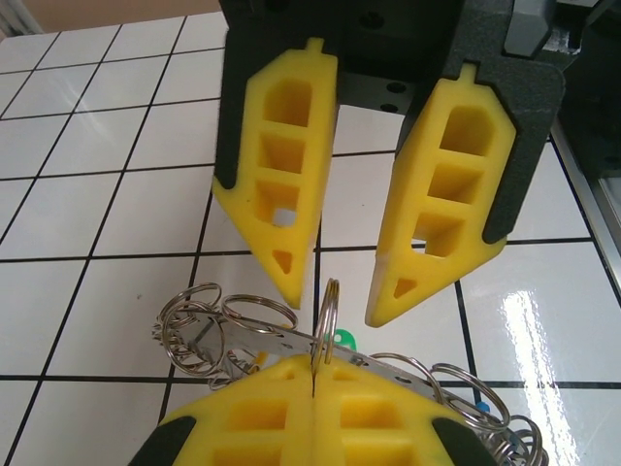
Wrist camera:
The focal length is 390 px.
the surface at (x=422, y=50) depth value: 107 millimeters
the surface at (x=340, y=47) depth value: 91 millimeters
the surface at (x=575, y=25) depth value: 100 millimeters
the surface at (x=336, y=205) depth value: 322 millimeters
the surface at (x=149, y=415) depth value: 252 millimeters
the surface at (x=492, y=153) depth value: 86 millimeters
